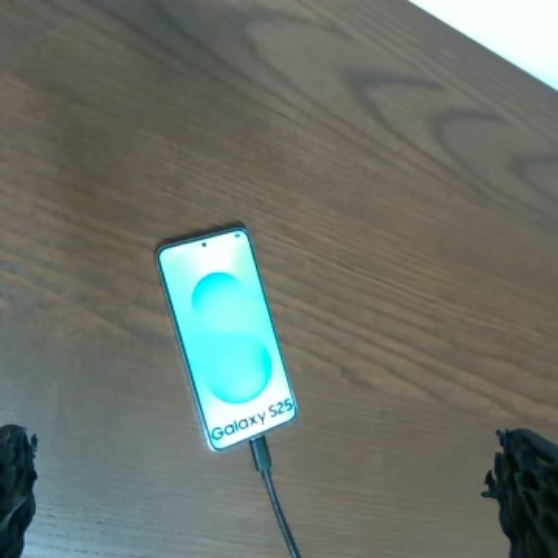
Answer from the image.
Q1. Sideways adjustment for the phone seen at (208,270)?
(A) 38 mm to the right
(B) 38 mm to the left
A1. (B) 38 mm to the left

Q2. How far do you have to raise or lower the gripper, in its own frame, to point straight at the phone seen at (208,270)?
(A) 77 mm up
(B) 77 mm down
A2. (B) 77 mm down

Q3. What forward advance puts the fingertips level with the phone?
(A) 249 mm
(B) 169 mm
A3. (A) 249 mm

